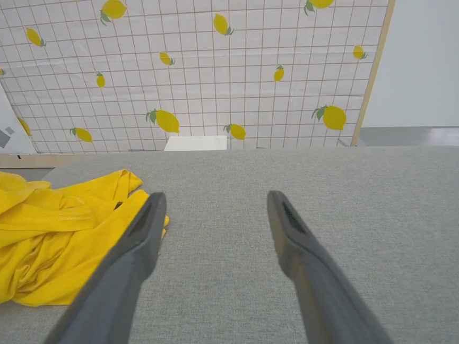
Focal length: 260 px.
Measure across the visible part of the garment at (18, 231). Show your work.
Real span ≈ 12.8 cm
Edges: (8, 173), (31, 306)
Apparent span = √((31 - 8)² + (306 - 173)²) = 135 px
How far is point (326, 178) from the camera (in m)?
0.352
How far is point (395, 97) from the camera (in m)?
1.013
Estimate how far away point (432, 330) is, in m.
0.188
